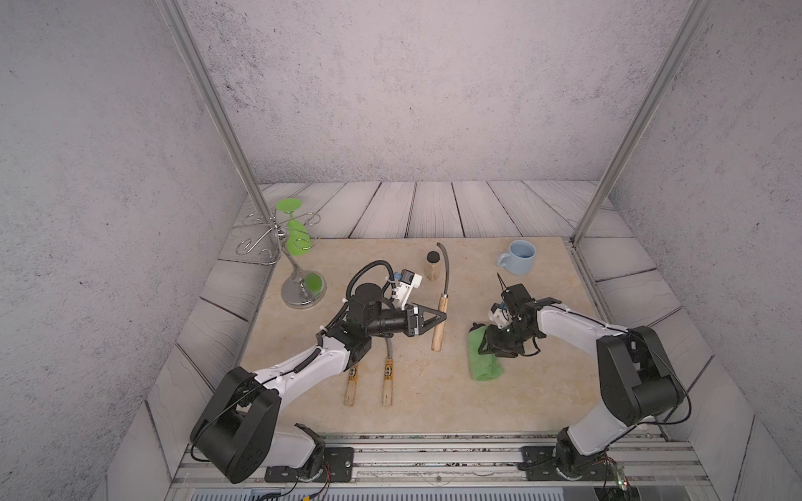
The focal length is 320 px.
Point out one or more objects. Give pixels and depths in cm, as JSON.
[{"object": "aluminium rail frame", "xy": [407, 464], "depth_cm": 75.7}, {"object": "silver metal glass rack", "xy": [301, 289], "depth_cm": 107.0}, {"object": "small jar black lid", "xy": [432, 260], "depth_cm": 105.1}]
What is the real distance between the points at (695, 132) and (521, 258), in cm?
54.1
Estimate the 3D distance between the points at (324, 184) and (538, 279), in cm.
82.0
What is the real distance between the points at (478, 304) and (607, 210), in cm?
55.3
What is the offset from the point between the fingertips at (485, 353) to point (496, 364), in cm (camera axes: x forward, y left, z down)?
-2.1, -2.5, 2.6
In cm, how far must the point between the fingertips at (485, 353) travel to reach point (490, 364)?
5.6
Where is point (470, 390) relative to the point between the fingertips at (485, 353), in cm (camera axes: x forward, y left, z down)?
-3.8, 4.9, 9.0
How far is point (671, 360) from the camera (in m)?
0.832
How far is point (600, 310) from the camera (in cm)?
105.3
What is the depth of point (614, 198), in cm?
104.9
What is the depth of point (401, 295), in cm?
72.0
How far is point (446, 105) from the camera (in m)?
0.893
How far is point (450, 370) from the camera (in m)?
0.901
